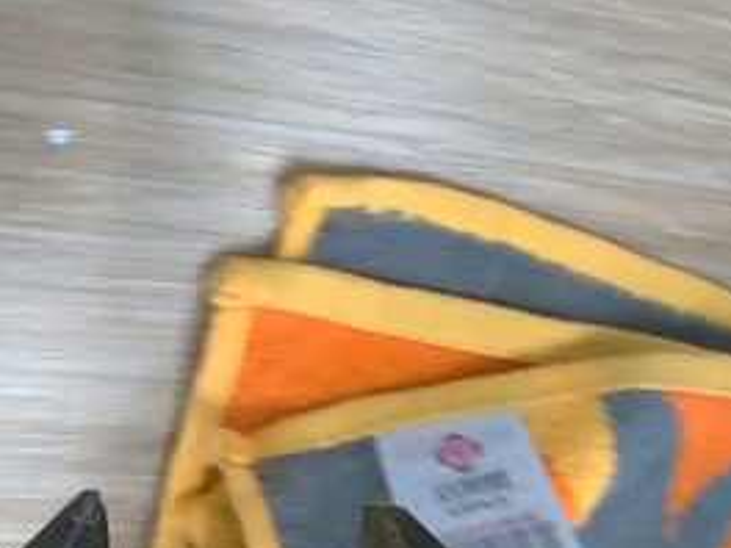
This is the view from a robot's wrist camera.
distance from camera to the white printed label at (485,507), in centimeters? Looks like 21.7 cm.
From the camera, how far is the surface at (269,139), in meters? Looks like 0.206 m.
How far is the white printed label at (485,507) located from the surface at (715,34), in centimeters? approx 10.6 cm
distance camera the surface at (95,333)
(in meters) Around 0.207 m.
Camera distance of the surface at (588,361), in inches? It's roughly 9.4 in from the lens.
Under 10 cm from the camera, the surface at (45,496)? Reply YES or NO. NO
